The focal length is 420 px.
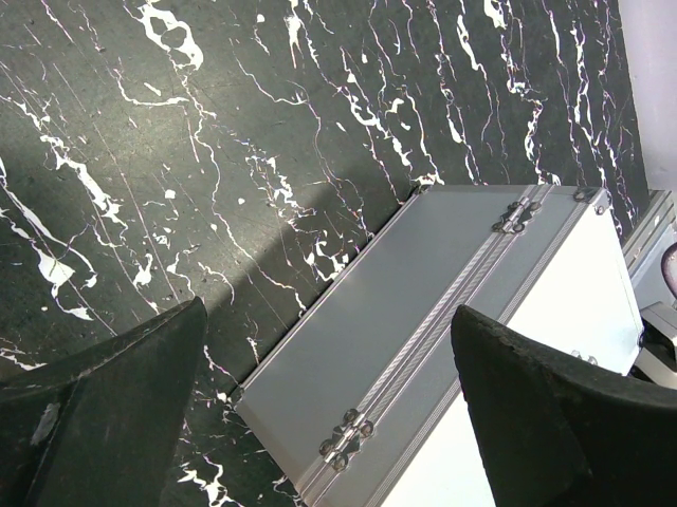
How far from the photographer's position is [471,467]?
0.221m

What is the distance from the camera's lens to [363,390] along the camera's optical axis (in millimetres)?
245

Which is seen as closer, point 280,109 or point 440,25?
point 280,109

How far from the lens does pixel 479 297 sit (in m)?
0.250

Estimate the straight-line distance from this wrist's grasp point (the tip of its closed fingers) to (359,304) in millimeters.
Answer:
162

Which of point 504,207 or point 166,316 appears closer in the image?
point 166,316

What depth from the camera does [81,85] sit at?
0.234 m

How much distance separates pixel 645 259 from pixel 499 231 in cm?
58.6

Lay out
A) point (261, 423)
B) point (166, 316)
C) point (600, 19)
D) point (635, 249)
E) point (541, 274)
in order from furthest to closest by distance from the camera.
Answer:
1. point (635, 249)
2. point (600, 19)
3. point (261, 423)
4. point (541, 274)
5. point (166, 316)

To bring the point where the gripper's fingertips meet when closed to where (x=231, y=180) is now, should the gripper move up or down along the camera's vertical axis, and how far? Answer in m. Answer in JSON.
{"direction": "up", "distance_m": 0.072}

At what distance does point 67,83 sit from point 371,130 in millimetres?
217

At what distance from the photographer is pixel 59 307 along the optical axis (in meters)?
0.245

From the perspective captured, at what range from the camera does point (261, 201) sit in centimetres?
30.4

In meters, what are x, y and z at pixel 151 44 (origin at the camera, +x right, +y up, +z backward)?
(-0.109, 0.129, -0.250)

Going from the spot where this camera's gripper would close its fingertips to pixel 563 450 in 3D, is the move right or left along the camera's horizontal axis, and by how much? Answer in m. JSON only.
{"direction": "right", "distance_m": 0.045}

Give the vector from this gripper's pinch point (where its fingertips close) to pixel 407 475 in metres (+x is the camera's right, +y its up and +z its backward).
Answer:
(0.038, -0.085, -0.046)

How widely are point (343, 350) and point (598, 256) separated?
0.581 feet

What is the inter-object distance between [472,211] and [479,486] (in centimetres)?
18.5

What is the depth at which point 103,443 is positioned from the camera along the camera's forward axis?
84mm

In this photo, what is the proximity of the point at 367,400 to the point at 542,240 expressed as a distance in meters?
0.145

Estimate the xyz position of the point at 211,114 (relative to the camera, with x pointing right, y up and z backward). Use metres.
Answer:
(-0.080, 0.095, -0.275)

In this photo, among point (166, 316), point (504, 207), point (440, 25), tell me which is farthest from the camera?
point (440, 25)

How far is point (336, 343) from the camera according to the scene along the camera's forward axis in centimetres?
29.0

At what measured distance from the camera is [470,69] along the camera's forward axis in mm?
401

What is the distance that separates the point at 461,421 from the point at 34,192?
0.263m

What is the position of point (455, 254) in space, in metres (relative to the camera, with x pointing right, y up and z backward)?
(0.087, 0.002, -0.290)

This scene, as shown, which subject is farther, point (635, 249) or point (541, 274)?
point (635, 249)
